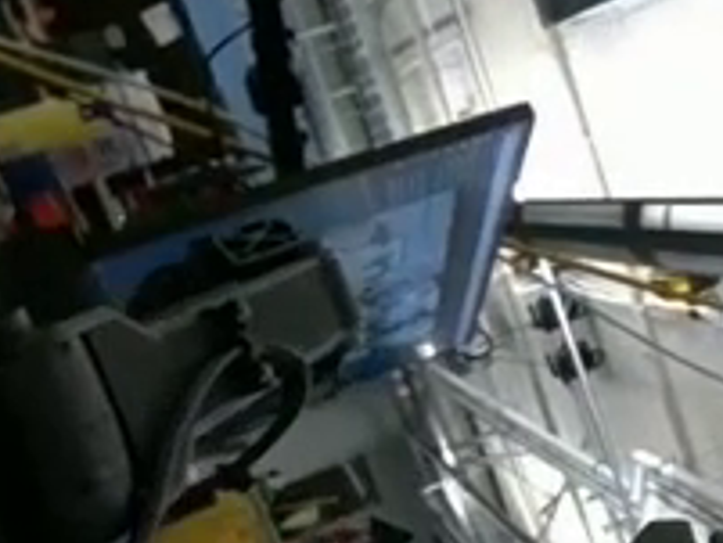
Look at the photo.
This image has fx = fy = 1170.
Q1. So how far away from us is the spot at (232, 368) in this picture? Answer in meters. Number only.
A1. 0.426

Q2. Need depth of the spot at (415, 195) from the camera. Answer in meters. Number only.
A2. 0.450

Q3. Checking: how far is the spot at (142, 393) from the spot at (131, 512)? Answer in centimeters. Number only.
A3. 3.8

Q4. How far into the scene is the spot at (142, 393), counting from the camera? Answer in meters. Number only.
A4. 0.375

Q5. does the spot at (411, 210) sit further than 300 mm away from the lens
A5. yes

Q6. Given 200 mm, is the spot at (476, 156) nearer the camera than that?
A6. no

